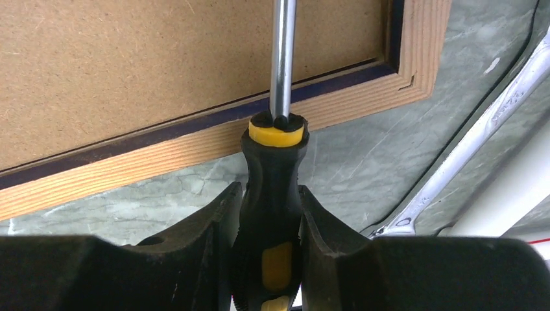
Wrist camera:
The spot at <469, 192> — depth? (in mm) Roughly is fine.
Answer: 204 millimetres or so.
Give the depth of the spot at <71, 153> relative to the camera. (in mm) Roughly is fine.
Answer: It's 108 millimetres away.
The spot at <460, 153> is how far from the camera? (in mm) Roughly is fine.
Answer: Maybe 159 millimetres.
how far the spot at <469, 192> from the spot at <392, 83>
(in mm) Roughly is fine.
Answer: It's about 148 millimetres.
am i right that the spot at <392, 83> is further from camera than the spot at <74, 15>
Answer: yes
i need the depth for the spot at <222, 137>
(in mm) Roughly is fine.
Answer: Looks like 107 millimetres.
